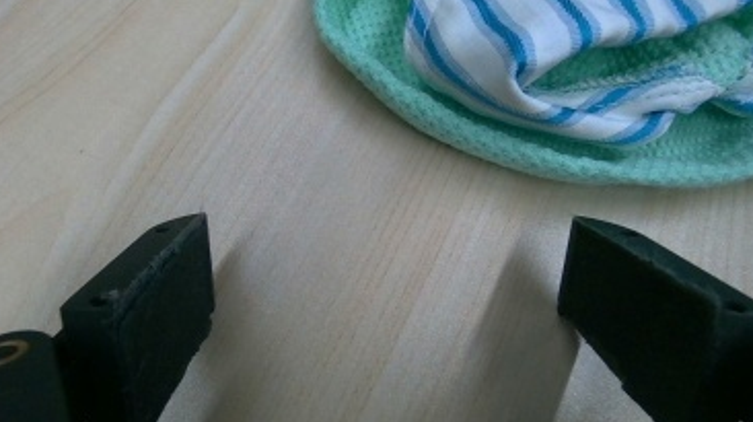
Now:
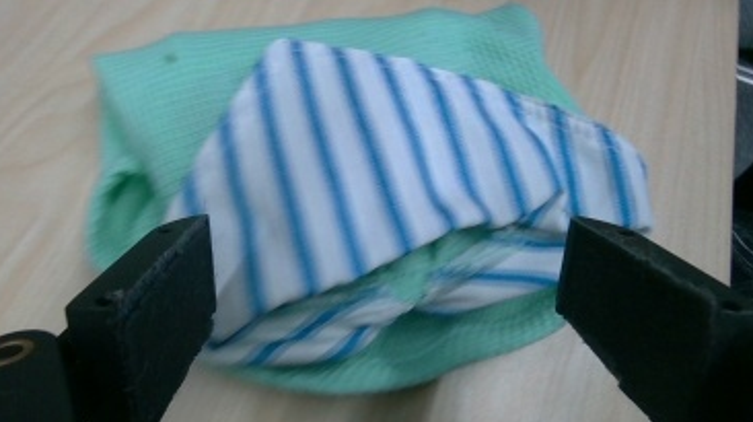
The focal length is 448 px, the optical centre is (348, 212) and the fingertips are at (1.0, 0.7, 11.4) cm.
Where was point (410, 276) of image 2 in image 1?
[723, 53]
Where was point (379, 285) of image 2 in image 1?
[680, 63]
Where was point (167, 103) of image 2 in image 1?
out of view
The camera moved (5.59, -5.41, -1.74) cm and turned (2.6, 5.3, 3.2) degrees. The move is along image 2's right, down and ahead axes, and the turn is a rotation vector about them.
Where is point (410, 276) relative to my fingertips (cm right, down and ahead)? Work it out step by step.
Same point in image 1: (723, 53)
Lens distortion: small
With the camera's turn undone = (723, 53) rotated by (-2.6, -5.3, -3.2) degrees = (645, 67)
Shift in x = 645 − 410 = 235 px
Pixels from centre = 645 − 348 = 297 px
Depth = (focal length × move right − pixels from centre × move ahead) ÷ shift = (448 × 5.59 − 297 × (-1.74)) ÷ 235 = (2504.32 − (-516.78)) ÷ 235 = 3021.1 ÷ 235 = 12.9 cm
Right of the camera = (x − centre x) × depth ÷ focal length = (410 − 348) × 12.9 ÷ 448 = 1.8 cm
Down from the camera = (y − centre y) × depth ÷ focal length = (276 − 212) × 12.9 ÷ 448 = 1.8 cm
Offset = (right, down, depth) − fingertips = (1.8, 1.8, 12.9) − (1.0, 0.7, 11.4) = (0.8, 1.1, 1.5) cm
If I closed now, would that point be between the fingertips? maybe
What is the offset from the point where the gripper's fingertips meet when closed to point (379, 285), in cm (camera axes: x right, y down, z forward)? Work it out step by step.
Same point in image 1: (680, 63)
Lens distortion: small
With the camera's turn undone = (680, 63) rotated by (-2.6, -5.3, -3.2) degrees = (608, 78)
Shift in x = 608 − 379 = 229 px
Pixels from centre = 608 − 348 = 260 px
Depth = (focal length × move right − pixels from centre × move ahead) ÷ shift = (448 × 5.59 − 260 × (-1.74)) ÷ 229 = (2504.32 − (-452.4)) ÷ 229 = 2956.72 ÷ 229 = 12.9 cm
Right of the camera = (x − centre x) × depth ÷ focal length = (379 − 348) × 12.9 ÷ 448 = 0.9 cm
Down from the camera = (y − centre y) × depth ÷ focal length = (285 − 212) × 12.9 ÷ 448 = 2.1 cm
Offset = (right, down, depth) − fingertips = (0.9, 2.1, 12.9) − (1.0, 0.7, 11.4) = (-0.1, 1.4, 1.5) cm
If I closed now, would that point be between the fingertips? maybe
